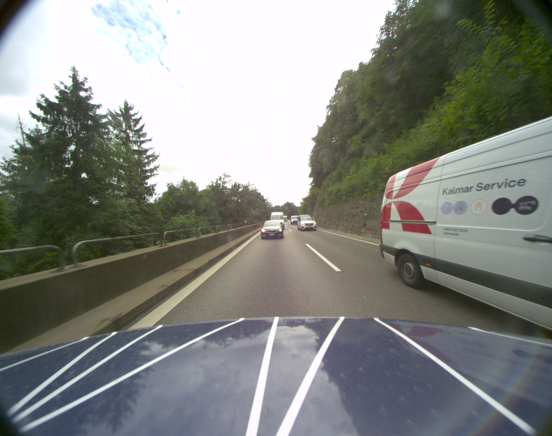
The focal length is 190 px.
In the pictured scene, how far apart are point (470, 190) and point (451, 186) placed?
0.32 meters

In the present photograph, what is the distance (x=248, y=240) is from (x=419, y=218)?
500 inches

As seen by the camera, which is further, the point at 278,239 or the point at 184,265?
the point at 278,239

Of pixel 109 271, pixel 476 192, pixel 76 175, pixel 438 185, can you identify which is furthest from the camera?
pixel 76 175

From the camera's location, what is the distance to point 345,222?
60.8ft

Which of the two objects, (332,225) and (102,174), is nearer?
(102,174)

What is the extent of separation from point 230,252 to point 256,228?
1772 centimetres

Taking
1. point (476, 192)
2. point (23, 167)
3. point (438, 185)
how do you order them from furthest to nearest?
point (23, 167) > point (438, 185) > point (476, 192)

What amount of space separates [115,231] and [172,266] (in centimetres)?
1122

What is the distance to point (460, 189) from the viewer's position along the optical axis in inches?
115

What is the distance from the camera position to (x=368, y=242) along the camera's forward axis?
5621 mm

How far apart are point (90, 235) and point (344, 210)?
2001cm

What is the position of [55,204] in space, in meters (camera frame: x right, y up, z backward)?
(-11.44, 0.80, -9.98)

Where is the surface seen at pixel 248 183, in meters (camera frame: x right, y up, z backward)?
(-7.23, 9.31, -49.36)

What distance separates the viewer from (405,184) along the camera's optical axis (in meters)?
4.19

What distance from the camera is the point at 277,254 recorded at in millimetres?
9058

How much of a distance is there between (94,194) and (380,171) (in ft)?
61.1

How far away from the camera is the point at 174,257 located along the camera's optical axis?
5.75 metres

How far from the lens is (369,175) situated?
1565 centimetres

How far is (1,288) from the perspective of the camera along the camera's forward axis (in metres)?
6.97

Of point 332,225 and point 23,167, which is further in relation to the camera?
point 332,225

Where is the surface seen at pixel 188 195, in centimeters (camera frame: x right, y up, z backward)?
(-928, 262, -2030)

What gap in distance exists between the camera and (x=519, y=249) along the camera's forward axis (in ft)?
7.11
